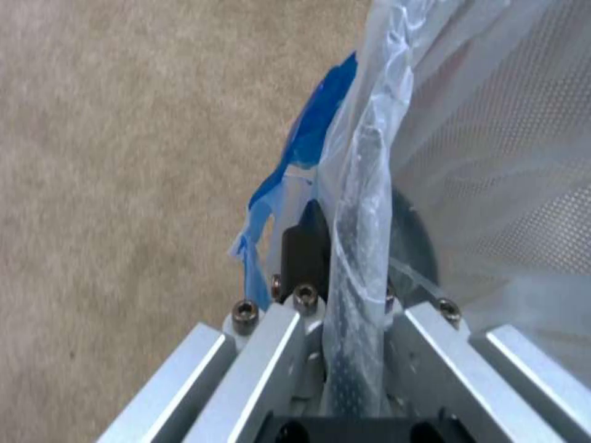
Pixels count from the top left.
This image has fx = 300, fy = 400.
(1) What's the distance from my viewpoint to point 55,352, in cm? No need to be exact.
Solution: ~36 cm
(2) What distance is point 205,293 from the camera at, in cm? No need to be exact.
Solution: ~42 cm
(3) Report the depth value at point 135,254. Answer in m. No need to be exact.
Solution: ~0.41 m
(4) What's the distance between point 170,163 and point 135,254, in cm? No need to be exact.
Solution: ~11 cm
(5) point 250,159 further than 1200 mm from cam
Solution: no
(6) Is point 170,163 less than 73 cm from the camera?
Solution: yes
